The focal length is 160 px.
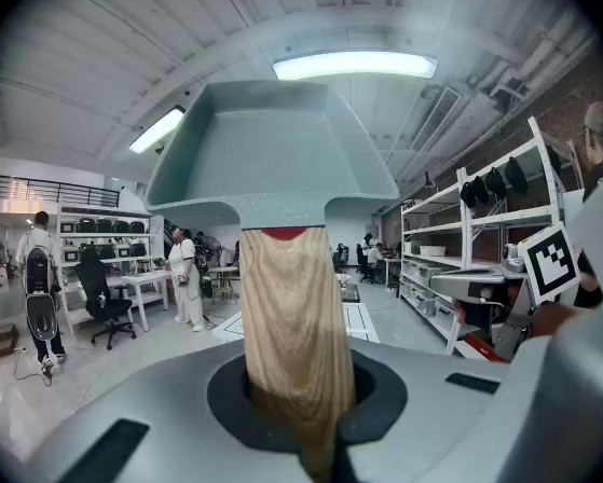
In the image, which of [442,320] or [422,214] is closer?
[442,320]

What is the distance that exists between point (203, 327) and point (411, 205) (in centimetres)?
437.9

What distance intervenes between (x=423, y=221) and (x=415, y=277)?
1.644 m

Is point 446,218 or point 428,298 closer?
point 428,298

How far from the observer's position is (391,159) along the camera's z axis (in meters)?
2.948

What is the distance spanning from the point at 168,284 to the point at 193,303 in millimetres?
1906

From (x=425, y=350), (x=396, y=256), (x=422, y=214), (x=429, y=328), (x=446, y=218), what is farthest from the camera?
(x=396, y=256)

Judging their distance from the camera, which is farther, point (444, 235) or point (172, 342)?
point (444, 235)

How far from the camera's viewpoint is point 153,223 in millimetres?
3015

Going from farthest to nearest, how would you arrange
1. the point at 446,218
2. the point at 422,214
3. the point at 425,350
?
1. the point at 422,214
2. the point at 446,218
3. the point at 425,350

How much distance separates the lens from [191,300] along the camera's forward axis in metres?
1.944

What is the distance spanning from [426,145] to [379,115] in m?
0.846

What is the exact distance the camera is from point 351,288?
1.991 m

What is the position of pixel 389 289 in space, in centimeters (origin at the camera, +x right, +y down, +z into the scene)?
(237.6, 126.8, 393.8)

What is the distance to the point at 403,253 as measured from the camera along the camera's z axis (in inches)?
127.45

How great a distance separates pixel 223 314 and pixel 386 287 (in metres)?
4.143

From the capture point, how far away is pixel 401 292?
3165 mm

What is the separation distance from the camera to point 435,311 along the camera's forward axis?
5.856 ft

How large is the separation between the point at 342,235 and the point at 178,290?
5.211 meters

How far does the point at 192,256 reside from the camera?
1.910 m

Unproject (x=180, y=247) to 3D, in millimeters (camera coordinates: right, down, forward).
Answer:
(-1633, 64, 1902)

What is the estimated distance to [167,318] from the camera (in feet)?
6.952

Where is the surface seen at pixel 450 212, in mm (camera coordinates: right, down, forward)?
(2682, -552, 2335)
